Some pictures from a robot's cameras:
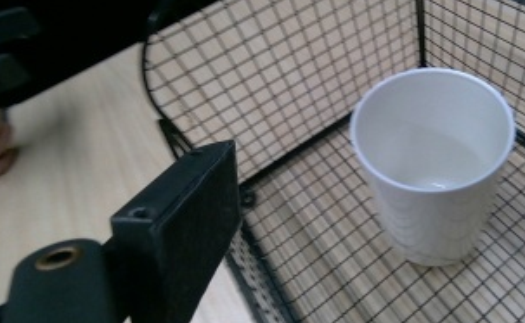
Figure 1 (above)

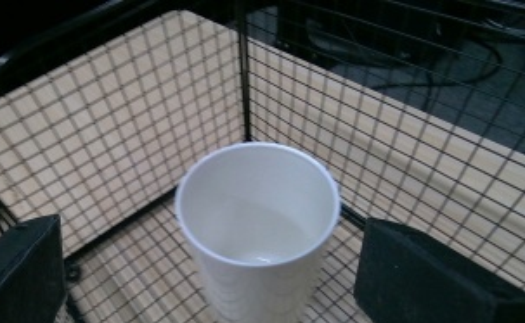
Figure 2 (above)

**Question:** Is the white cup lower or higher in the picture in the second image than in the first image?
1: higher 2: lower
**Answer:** 2

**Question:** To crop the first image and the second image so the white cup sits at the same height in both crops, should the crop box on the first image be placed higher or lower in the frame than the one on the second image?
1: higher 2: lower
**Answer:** 1

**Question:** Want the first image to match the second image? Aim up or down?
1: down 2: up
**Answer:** 2

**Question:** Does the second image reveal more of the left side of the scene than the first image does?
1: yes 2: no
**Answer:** 2

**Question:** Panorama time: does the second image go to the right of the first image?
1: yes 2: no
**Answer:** 1

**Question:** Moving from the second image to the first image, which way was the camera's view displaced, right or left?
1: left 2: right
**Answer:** 1

